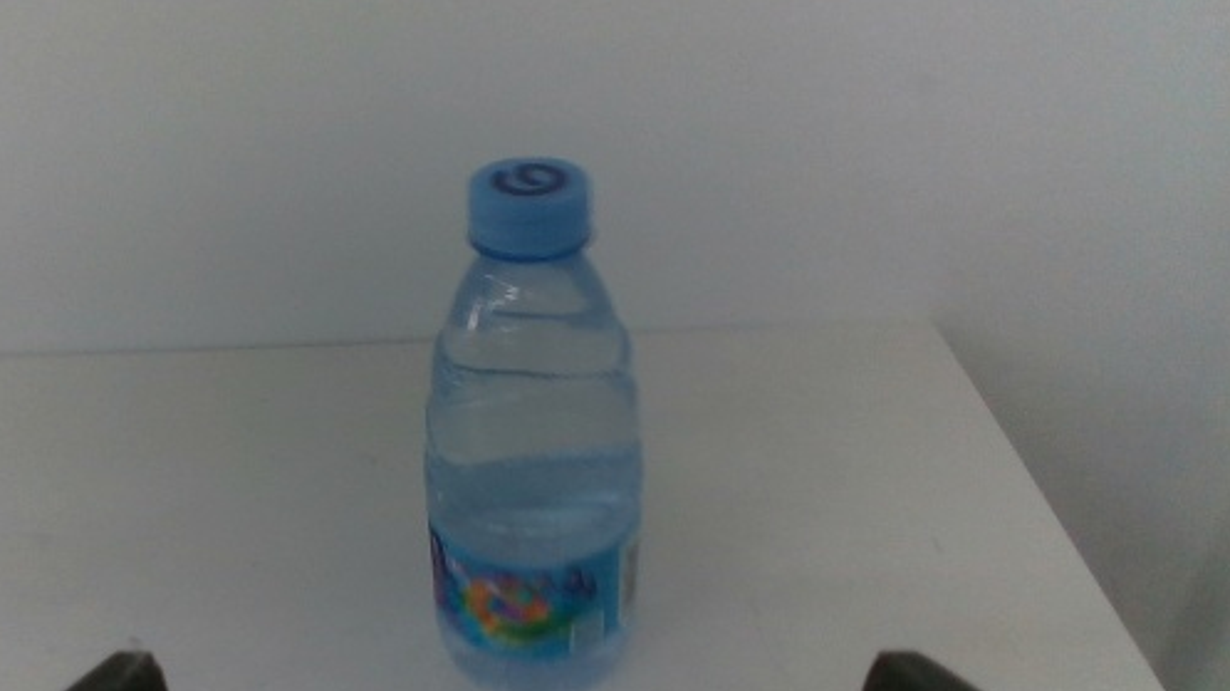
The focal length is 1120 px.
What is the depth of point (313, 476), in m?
0.483
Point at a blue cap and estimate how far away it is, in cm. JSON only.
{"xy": [533, 189], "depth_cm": 29.4}
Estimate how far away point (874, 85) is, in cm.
48.0
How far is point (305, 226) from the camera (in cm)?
53.6
